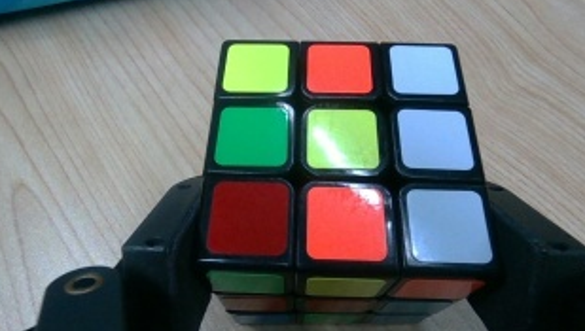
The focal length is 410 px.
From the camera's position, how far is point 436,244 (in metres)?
0.065

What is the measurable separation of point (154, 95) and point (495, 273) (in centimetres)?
13.7

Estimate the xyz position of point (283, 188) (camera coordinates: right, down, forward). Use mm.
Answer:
(-2, 4, 69)

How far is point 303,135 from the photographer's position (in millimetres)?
75

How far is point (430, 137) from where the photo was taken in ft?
0.246

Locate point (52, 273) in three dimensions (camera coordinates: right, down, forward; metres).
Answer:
(-0.075, 0.034, 0.127)

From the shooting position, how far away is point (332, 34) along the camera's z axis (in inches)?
6.97

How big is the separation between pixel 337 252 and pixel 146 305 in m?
0.031

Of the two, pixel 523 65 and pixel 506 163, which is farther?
pixel 523 65

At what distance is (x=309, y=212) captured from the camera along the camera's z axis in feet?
0.220

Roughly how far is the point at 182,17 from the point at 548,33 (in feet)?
0.516

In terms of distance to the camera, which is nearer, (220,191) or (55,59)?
(220,191)

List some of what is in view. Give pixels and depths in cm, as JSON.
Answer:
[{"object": "cube", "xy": [343, 173], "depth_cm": 7.1}]

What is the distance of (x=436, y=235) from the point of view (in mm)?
66

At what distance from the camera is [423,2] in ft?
0.614

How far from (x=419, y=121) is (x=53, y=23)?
0.174m

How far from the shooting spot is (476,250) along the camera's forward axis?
0.213ft

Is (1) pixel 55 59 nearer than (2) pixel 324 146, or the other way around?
(2) pixel 324 146
